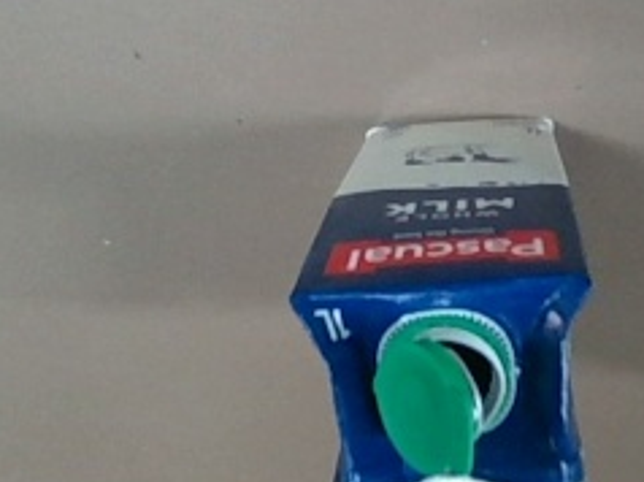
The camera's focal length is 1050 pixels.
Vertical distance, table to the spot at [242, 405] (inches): 0
